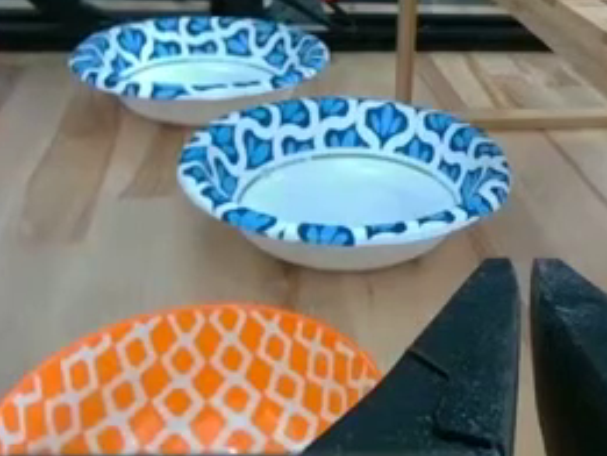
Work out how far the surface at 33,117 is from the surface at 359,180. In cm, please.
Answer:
21.6
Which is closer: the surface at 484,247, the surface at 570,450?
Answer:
surface at 570,450
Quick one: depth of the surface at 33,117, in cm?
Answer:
51.3
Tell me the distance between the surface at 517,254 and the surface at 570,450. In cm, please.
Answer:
30.7
